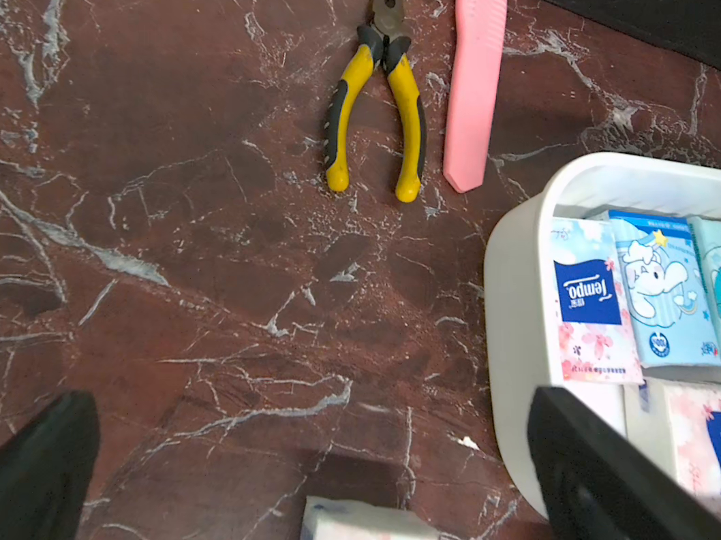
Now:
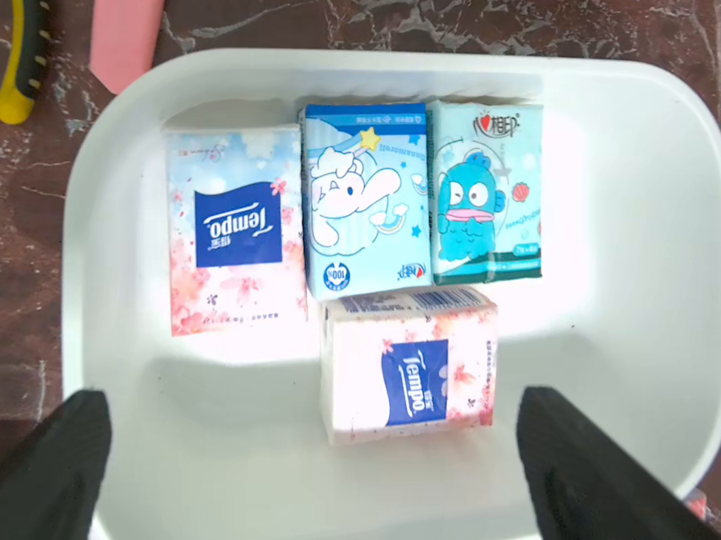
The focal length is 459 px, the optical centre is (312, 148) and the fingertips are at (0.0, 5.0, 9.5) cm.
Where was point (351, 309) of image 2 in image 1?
[670, 377]
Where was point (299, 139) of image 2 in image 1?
[613, 232]
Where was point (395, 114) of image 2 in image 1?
[671, 222]
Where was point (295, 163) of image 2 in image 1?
[614, 249]
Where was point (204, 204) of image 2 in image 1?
[562, 271]
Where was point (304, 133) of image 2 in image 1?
[615, 228]
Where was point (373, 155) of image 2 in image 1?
[665, 250]
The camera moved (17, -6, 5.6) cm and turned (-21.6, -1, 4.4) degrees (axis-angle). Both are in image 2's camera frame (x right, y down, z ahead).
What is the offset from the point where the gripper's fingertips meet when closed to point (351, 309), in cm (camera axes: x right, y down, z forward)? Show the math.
In image 1: (670, 377)
Lens distortion: small
Corrected for the turn = (670, 377) rotated by (21.6, 1, -4.4) degrees = (658, 164)
Shift in x = 658 − 351 = 307 px
Pixels from centre = 658 − 312 = 346 px
Depth = (focal length × move right − pixels from centre × move ahead) / shift = (459 × 17 − 346 × 5.6) / 307 = (7803 − 1937.6) / 307 = 5865.4 / 307 = 19.1 cm
Right of the camera ≈ 1.6 cm
Down from the camera ≈ 6.3 cm
Offset = (right, down, depth) − fingertips = (1.6, 6.3, 19.1) − (0.0, 5.0, 9.5) = (1.6, 1.3, 9.6) cm
Would the fingertips close on that exact spot? no
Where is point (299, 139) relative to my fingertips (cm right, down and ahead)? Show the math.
In image 1: (613, 232)
Lens distortion: small
Corrected for the turn = (613, 232) rotated by (21.6, 1, -4.4) degrees = (627, 32)
Shift in x = 627 − 299 = 328 px
Pixels from centre = 627 − 312 = 315 px
Depth = (focal length × move right − pixels from centre × move ahead) / shift = (459 × 17 − 315 × 5.6) / 328 = (7803 − 1764) / 328 = 6039 / 328 = 18.4 cm
Right of the camera = (x − centre x) × depth / focal length = (299 − 312) × 18.4 / 459 = -0.5 cm
Down from the camera = (y − centre y) × depth / focal length = (139 − 148) × 18.4 / 459 = -0.4 cm
Offset = (right, down, depth) − fingertips = (-0.5, -0.4, 18.4) − (0.0, 5.0, 9.5) = (-0.5, -5.4, 8.9) cm
Would the fingertips close on that exact spot? no
